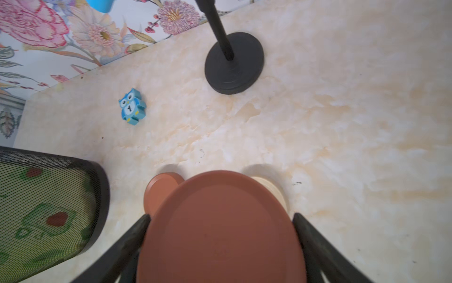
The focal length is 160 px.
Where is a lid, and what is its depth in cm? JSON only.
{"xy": [222, 235], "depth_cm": 8.1}
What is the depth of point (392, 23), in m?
0.22
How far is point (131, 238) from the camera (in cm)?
7.5
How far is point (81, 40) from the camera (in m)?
0.37
